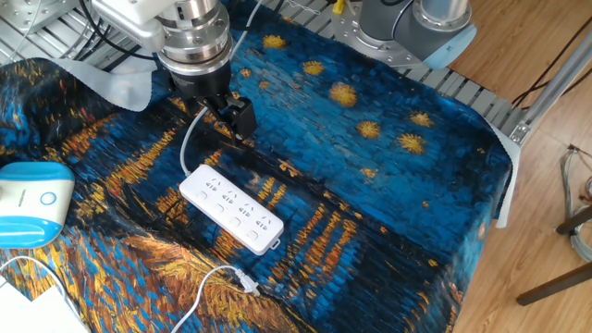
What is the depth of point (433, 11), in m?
0.806
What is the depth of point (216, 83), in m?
0.522
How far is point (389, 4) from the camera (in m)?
0.903
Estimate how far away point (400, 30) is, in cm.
90.7
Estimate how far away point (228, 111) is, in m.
0.581
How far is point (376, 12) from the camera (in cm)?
93.3
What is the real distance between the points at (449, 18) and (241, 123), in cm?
49.1
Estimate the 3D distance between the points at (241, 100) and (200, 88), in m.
0.055
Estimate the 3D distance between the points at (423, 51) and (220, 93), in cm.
52.1
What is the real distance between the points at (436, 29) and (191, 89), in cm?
53.3
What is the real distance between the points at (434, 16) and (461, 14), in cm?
4.8
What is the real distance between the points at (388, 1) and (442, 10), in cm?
14.4
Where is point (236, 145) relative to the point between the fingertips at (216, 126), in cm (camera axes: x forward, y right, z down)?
-2.3, 3.3, 3.1
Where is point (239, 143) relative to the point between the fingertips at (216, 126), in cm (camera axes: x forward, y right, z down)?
-2.8, 3.7, 2.8
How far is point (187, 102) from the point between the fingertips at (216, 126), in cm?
5.5
